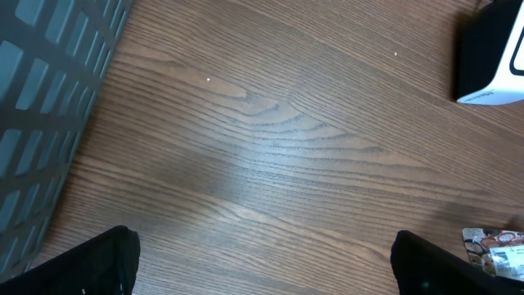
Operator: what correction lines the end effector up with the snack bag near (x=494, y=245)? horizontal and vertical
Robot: 30.8 cm right, then 19.8 cm down.
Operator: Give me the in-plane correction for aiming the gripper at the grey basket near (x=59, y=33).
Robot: 10.4 cm left, then 6.6 cm up.
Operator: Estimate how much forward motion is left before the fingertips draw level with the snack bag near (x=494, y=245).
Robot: 18.8 cm.
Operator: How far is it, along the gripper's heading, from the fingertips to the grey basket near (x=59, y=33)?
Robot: 7.6 cm.
